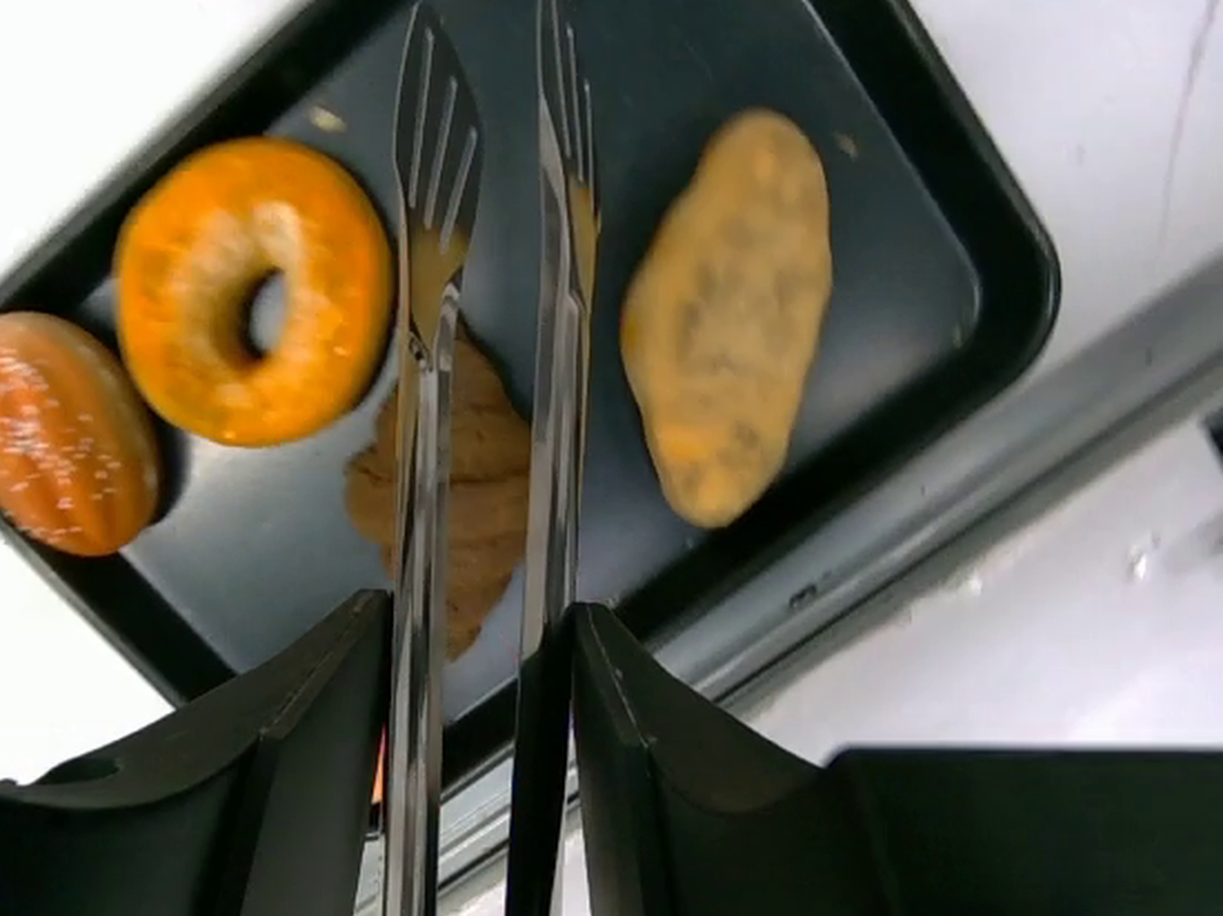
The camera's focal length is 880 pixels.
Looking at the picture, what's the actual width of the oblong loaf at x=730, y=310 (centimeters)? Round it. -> 6 cm.
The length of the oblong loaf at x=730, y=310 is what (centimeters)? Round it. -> 13 cm.
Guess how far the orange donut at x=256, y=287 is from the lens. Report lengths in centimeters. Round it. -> 30 cm.
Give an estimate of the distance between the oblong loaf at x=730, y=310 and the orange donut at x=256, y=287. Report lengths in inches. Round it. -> 6 in.
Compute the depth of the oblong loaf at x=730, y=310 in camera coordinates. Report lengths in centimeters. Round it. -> 27 cm.
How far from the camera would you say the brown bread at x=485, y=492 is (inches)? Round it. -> 11 in.
